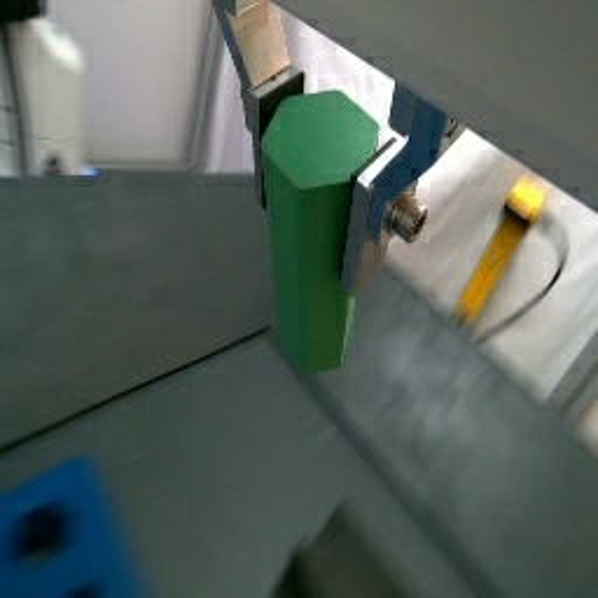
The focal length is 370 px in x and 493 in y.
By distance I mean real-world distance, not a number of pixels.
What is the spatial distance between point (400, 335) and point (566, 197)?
0.921ft

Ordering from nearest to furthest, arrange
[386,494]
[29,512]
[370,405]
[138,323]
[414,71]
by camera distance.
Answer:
[414,71], [29,512], [138,323], [386,494], [370,405]

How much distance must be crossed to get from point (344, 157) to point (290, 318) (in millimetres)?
63

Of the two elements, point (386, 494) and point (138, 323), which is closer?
point (138, 323)

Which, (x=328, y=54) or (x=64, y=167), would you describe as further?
(x=328, y=54)

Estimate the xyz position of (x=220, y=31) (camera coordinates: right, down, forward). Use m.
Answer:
(-0.177, -0.505, 0.905)

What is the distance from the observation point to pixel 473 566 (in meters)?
0.468

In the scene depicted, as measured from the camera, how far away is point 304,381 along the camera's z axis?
600 mm

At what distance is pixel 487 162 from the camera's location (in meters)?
0.568

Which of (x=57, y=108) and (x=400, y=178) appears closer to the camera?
(x=400, y=178)

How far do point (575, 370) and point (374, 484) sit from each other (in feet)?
1.064

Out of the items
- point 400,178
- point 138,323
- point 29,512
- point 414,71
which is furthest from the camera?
point 138,323

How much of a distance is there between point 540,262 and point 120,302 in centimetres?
62.0

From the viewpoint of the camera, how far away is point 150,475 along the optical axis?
40.8 centimetres

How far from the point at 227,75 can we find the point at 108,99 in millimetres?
288

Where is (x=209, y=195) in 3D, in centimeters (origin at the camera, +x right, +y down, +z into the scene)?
(-12.8, -12.4, 56.5)

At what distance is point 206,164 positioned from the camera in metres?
1.031

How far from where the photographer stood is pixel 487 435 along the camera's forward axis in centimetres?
51.0

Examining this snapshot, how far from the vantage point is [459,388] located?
538mm

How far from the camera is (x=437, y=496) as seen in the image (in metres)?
0.500

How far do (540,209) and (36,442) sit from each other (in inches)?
26.21

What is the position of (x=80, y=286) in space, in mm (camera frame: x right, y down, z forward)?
(-248, -14, 427)

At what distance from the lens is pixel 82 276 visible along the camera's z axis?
16.91 inches
